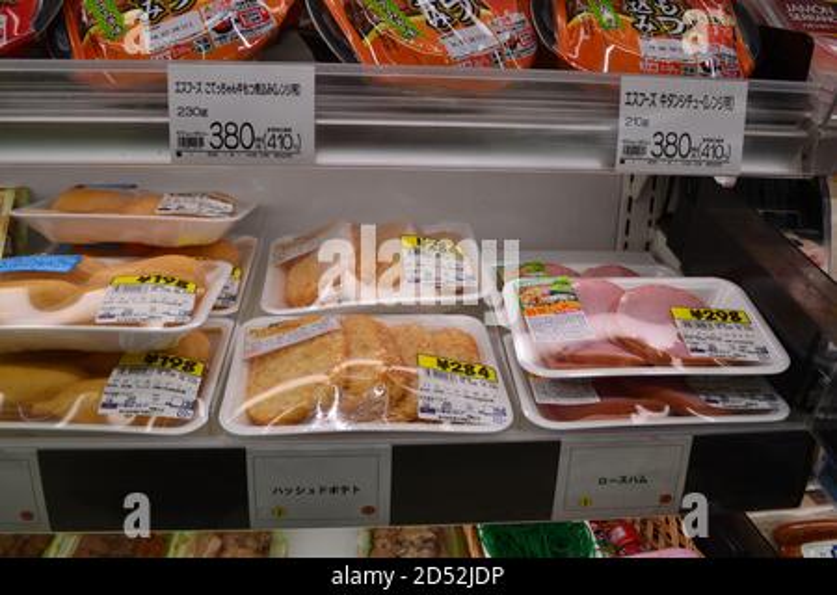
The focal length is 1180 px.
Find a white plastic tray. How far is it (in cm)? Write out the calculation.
Pixel: (242, 367)
Opposite edges: (224, 400), (495, 367)
Size in pixels = √((495 − 224)² + (400 − 367)²) = 273 px
Actual size ≈ 18.5 cm
Depth = focal length × actual size / size in pixels = 1180 × 18.5 / 273 = 80.0 cm
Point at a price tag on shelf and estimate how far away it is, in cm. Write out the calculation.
Pixel: (242, 114)
Opposite edges: (170, 112), (313, 114)
Size in pixels = √((313 − 170)² + (114 − 112)²) = 143 px
Actual size ≈ 8.6 cm
Depth = focal length × actual size / size in pixels = 1180 × 8.6 / 143 = 71.0 cm
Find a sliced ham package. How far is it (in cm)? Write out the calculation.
Pixel: (638, 330)
Opposite edges: (508, 318), (780, 344)
Size in pixels = √((780 − 508)² + (344 − 318)²) = 273 px
Actual size ≈ 19.3 cm
Depth = focal length × actual size / size in pixels = 1180 × 19.3 / 273 = 83.4 cm
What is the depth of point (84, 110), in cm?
71.6
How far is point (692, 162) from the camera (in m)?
0.74
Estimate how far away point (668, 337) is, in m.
0.83
